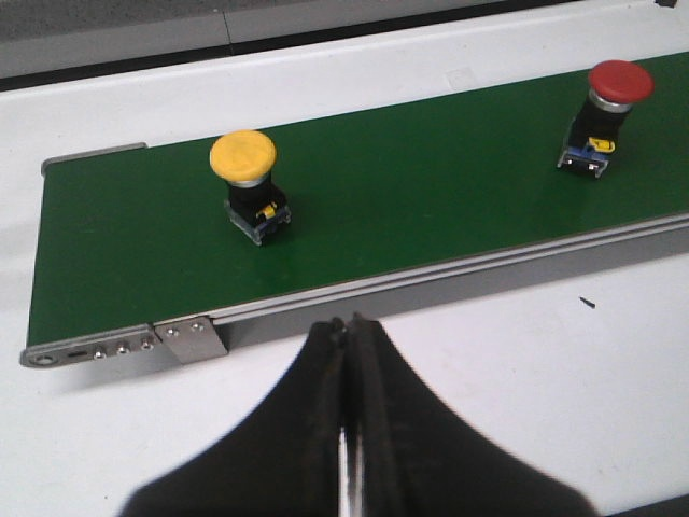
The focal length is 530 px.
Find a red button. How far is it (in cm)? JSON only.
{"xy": [620, 81], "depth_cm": 33.8}
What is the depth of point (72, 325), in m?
0.33
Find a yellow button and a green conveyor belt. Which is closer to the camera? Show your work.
Yellow button: at (242, 155), depth ~ 31.1 cm
Green conveyor belt: at (410, 185), depth ~ 38.5 cm
Compare the depths: 31.1 < 38.5
Closer: yellow button
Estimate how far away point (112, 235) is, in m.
0.37
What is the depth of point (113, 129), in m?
0.51
